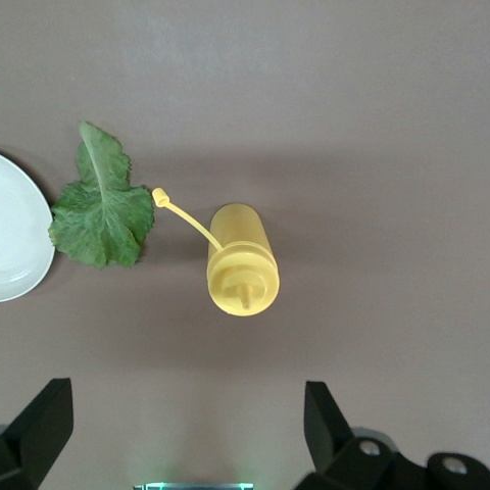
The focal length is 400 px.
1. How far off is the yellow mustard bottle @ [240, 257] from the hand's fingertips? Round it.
18 cm.
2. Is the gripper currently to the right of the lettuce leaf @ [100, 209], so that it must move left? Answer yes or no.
Yes.
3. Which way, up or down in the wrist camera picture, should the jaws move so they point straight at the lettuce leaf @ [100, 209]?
That's a move up.
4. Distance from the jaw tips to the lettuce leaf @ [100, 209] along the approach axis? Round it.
31 cm ahead.
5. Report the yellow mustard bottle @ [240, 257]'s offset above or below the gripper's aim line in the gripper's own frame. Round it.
You'd move 3 cm up.
